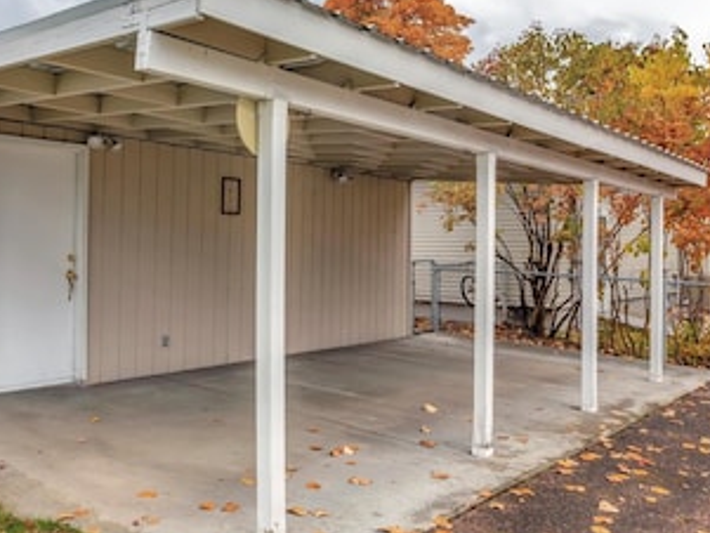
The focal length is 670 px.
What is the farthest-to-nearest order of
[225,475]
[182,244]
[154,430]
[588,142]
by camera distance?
[182,244], [588,142], [154,430], [225,475]

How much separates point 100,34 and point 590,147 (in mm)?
4055

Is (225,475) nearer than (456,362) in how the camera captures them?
Yes

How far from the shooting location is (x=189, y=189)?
21.5 feet

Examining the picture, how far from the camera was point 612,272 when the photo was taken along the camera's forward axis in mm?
10379

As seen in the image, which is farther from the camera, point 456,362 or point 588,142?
point 456,362

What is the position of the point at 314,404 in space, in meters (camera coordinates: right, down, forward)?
(-0.37, 1.14, 5.66)

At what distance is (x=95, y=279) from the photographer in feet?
18.6

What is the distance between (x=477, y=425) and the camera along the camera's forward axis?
4.59 metres

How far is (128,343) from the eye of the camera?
6.03m

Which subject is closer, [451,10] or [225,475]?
[225,475]

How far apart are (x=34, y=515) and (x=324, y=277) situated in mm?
5692

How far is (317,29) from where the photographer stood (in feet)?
9.16

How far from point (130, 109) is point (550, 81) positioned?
7.86m

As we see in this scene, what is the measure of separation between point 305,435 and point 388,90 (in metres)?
2.42

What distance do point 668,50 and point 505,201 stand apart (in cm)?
340

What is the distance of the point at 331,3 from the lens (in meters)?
13.8

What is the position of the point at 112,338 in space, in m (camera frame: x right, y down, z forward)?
(-2.22, 0.66, 5.87)

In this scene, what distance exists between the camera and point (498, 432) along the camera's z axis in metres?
5.18

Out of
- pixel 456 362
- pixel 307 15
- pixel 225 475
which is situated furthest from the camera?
pixel 456 362

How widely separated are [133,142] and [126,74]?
111 inches

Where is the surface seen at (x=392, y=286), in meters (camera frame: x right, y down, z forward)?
(0.46, 0.27, 9.81)

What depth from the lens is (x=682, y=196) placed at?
920cm
